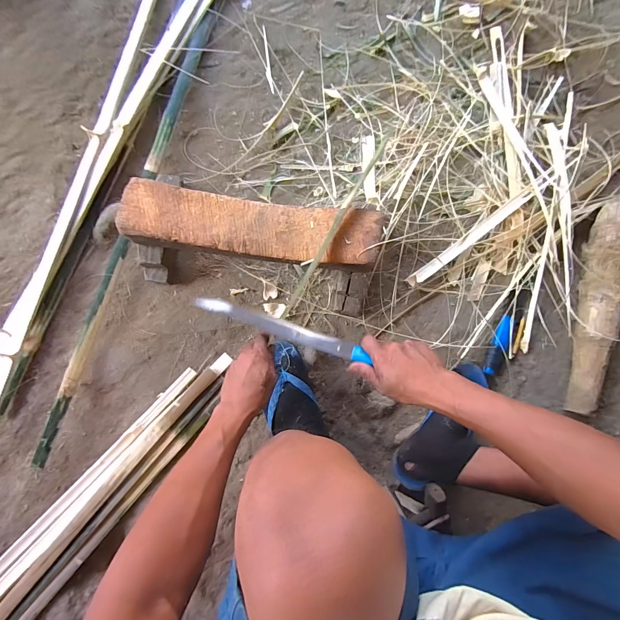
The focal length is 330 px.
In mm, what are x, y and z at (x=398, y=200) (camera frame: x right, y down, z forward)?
(183, -222, 684)

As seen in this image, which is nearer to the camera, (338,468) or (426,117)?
(338,468)

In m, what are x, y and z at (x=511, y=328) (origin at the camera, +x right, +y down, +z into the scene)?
(0.411, 0.040, 0.653)

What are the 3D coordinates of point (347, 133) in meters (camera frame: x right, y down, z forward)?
(0.085, -0.383, 0.741)

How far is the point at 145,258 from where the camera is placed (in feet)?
2.049

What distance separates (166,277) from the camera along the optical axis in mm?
655

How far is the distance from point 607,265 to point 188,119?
925mm

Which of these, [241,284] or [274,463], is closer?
[274,463]

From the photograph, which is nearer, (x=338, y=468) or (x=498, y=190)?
(x=338, y=468)

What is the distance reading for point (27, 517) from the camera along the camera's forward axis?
2.027 feet

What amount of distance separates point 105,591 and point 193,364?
40.7cm

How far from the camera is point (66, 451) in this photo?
0.618 metres

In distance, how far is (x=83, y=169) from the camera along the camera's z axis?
0.689 metres

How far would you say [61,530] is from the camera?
0.589m

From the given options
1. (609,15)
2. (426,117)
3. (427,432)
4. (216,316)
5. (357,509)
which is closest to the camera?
(357,509)

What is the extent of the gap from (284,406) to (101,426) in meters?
0.341

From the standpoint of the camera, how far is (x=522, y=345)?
2.178ft

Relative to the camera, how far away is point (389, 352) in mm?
452

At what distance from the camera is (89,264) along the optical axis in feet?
2.225

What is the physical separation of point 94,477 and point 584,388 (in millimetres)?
936

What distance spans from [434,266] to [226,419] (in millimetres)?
486

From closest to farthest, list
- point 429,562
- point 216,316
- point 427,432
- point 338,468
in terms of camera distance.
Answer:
point 338,468 → point 429,562 → point 427,432 → point 216,316

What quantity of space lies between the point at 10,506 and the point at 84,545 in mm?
160
